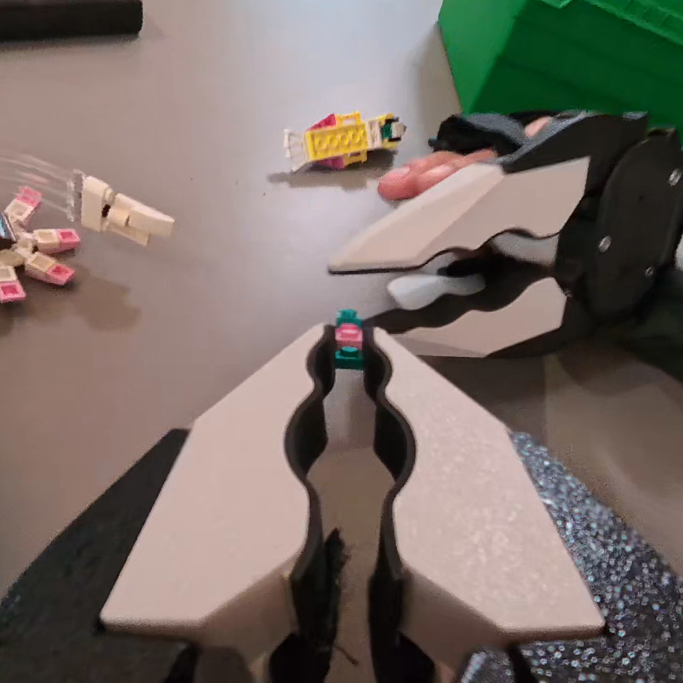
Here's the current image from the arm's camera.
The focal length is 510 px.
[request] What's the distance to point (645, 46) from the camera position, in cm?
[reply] About 37.4 centimetres
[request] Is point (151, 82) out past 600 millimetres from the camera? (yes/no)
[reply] No
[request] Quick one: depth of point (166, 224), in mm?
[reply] About 219 millimetres
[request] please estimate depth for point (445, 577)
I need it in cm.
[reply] About 6.7 centimetres
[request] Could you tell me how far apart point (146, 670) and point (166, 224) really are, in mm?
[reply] About 191 millimetres
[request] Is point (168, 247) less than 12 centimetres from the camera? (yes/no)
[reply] No
